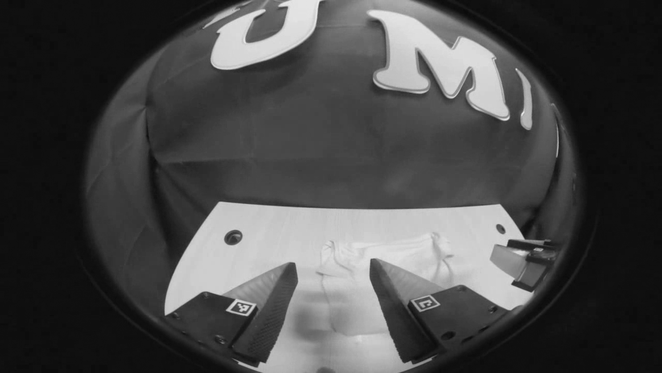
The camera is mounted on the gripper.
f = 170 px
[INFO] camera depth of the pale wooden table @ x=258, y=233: 28.7 cm.
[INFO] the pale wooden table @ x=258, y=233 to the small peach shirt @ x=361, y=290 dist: 21.6 cm.
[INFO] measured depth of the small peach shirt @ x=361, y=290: 19.7 cm.
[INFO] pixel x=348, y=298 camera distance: 18.7 cm.
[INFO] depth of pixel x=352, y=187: 32.5 cm.
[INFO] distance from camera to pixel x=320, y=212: 34.0 cm.
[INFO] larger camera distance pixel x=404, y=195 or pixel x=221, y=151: Pixel x=404, y=195.
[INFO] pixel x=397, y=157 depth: 27.6 cm.
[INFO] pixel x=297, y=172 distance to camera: 30.4 cm.
